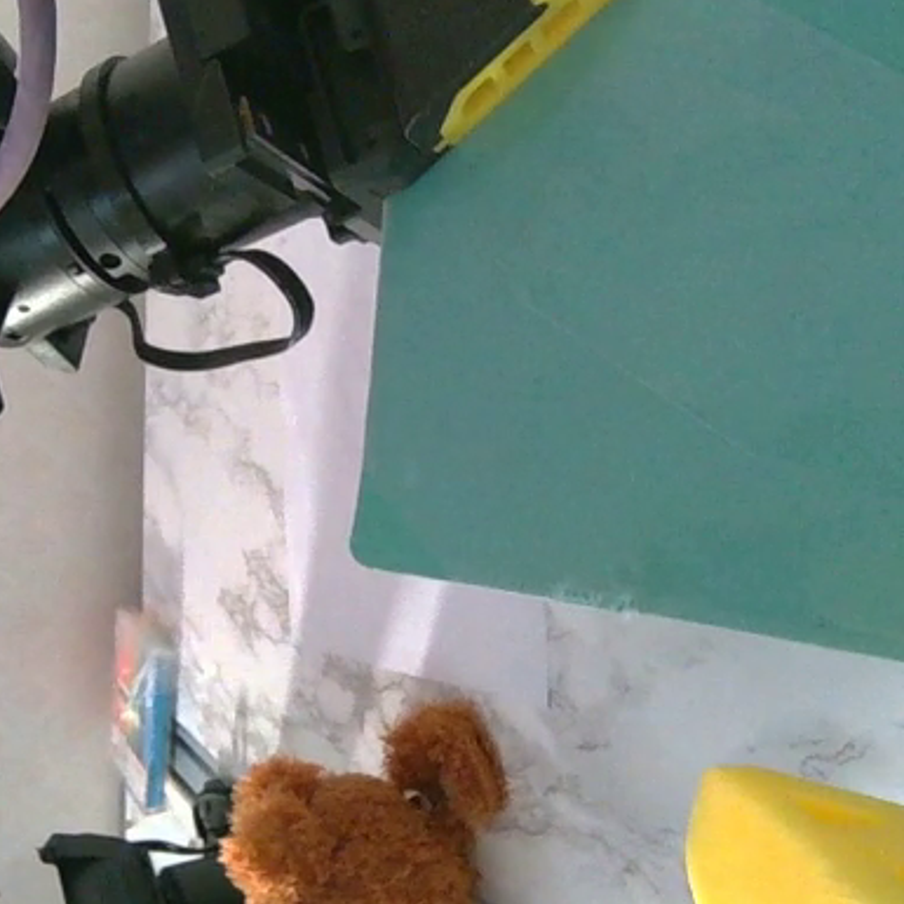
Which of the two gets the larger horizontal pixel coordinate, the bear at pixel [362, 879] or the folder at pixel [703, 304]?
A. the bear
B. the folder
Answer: B
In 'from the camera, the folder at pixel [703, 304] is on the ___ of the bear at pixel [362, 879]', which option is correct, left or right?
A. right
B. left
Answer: A
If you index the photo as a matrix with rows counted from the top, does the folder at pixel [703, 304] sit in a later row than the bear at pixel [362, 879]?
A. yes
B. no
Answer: B
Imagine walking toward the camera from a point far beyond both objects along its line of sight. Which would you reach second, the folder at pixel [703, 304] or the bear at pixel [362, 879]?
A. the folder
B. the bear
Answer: A
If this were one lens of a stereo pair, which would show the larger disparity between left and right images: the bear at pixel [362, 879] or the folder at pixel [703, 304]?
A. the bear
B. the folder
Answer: B
